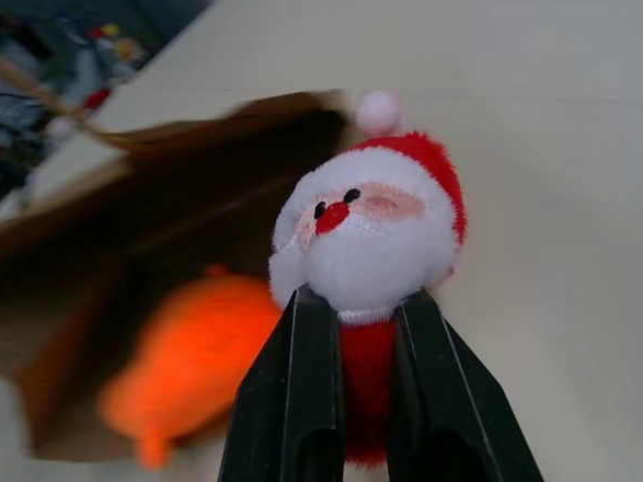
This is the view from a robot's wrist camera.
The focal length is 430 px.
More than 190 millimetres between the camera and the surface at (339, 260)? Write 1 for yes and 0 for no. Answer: 0
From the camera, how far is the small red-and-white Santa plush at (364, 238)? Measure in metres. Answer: Maybe 0.080 metres.
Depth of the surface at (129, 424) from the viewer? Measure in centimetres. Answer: Looks like 17.9 centimetres.
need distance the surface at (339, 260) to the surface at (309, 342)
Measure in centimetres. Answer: Somewhere around 1.7 centimetres.
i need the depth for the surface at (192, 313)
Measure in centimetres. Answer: Maybe 18.8 centimetres.
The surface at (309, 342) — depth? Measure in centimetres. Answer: 7.0 centimetres from the camera.
